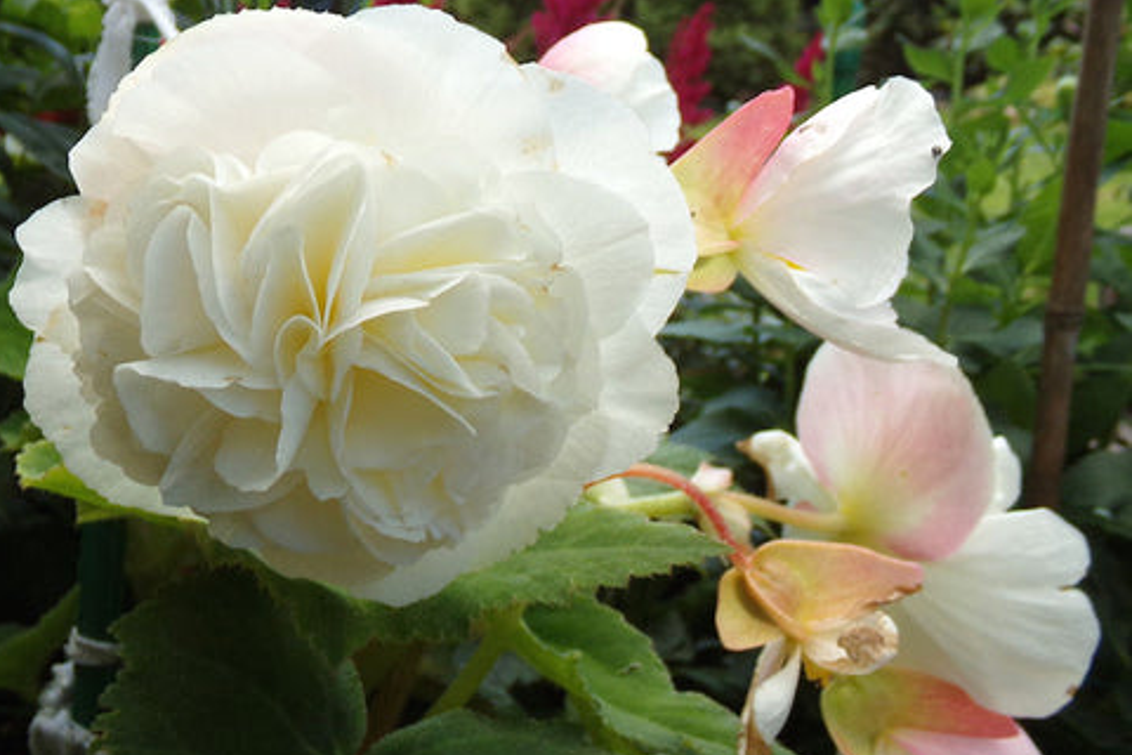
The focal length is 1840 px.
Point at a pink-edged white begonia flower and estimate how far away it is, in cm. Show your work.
Position in the image: (357, 296)
Opposite edges: (12, 291), (678, 296)
Span in the image = √((678 - 12)² + (296 - 291)²) = 666 px
Real span ≈ 11.1 cm
Distance from the camera = focal length × real span / span in the image = 1840 × 11.1 / 666 = 30.7 cm
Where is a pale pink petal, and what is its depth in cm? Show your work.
Position in the image: (897, 449)
Opposite edges: (821, 348), (963, 539)
Span in the image = √((963 - 821)² + (539 - 348)²) = 238 px
Real span ≈ 5.3 cm
Distance from the camera = focal length × real span / span in the image = 1840 × 5.3 / 238 = 41.0 cm
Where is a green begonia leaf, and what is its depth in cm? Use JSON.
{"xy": [680, 723], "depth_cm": 40.4}
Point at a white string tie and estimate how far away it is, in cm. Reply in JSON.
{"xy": [57, 718], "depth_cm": 45.1}
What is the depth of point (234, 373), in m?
0.301
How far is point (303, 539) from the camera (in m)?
0.306
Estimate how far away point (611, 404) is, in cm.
32.3
